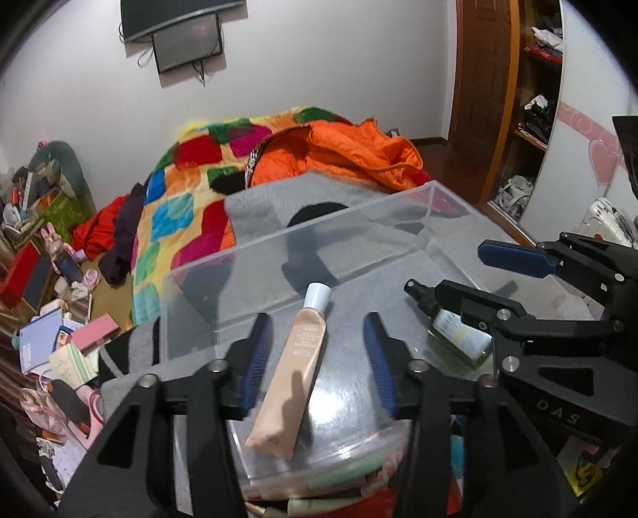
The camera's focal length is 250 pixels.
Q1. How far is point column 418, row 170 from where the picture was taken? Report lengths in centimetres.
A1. Its depth is about 45 cm.

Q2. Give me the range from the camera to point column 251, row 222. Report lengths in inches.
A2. About 13 in from the camera.

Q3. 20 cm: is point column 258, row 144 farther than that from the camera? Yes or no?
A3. Yes.

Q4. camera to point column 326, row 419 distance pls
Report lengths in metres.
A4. 0.15 m, roughly.

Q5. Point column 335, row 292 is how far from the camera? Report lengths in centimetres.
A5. About 23 cm from the camera.

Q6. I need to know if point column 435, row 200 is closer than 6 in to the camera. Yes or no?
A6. No.

